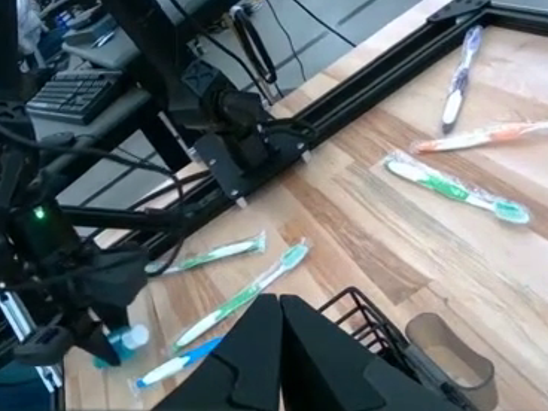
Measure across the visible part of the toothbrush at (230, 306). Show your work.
Physical size ≈ 18.6 cm
Opposite edges: (175, 351), (308, 244)
Apparent size = √((308 − 175)² + (351 − 244)²) = 171 px
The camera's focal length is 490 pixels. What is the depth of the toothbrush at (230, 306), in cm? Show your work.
Distance from the camera = focal length × physical size / apparent size = 490 × 18.6 / 171 = 53.3 cm
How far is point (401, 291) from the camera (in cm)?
44.1
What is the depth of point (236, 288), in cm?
55.5
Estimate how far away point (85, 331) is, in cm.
49.0
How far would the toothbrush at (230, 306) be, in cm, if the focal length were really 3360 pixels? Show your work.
Distance from the camera = focal length × physical size / apparent size = 3360 × 18.6 / 171 = 365.5 cm
